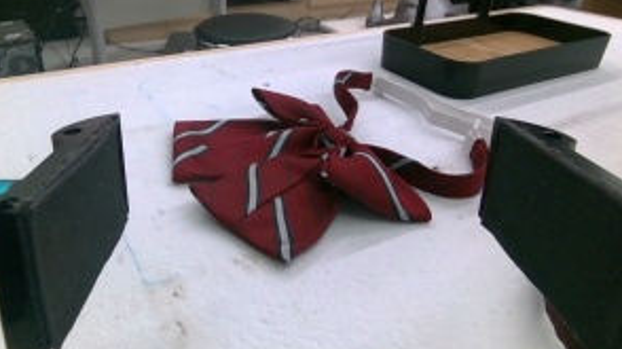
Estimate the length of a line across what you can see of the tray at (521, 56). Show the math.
Actual span ≈ 19.9 cm
Edge pixels: (391, 69), (608, 38)
Span in the image = √((608 − 391)² + (69 − 38)²) = 219 px
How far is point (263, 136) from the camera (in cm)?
27.1
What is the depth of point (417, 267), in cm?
19.1
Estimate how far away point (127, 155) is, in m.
0.270
